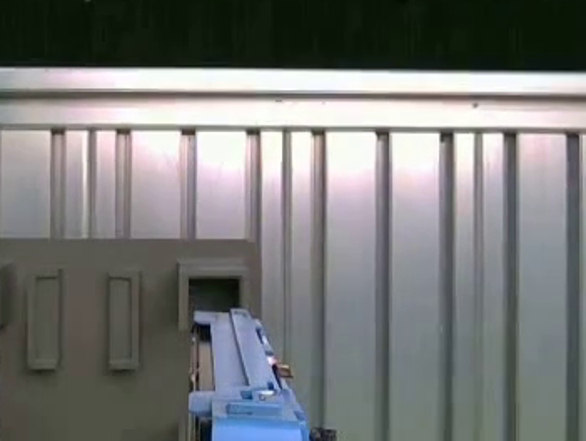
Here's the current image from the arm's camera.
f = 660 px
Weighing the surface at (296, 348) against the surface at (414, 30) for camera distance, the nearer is the surface at (296, 348).
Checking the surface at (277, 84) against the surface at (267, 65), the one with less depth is the surface at (277, 84).
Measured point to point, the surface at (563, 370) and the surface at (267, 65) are 34 inches apart.
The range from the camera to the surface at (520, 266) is 17 inches.
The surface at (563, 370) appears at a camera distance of 17 inches.
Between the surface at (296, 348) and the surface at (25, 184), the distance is 8 inches.
